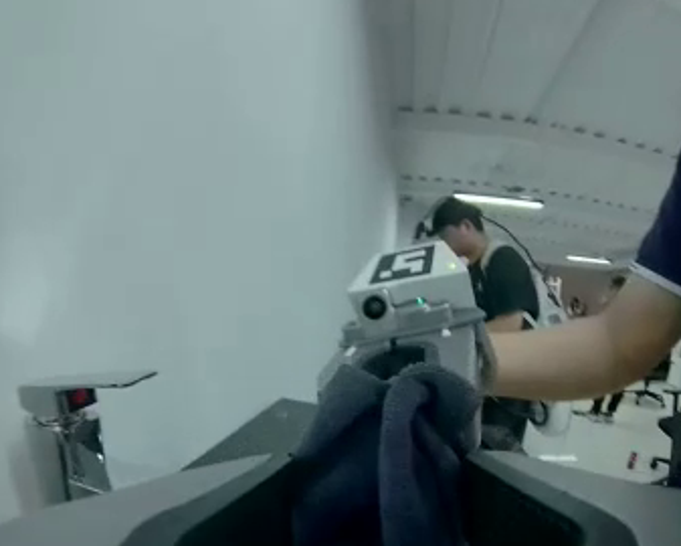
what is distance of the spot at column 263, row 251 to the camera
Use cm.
60.2 cm
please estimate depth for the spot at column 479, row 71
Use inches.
81.0 in
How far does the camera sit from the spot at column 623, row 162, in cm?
234.2 cm
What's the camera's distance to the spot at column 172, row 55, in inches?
12.4 in
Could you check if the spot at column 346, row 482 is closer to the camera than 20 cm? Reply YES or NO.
YES
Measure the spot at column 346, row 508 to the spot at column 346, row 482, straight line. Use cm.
1.5 cm
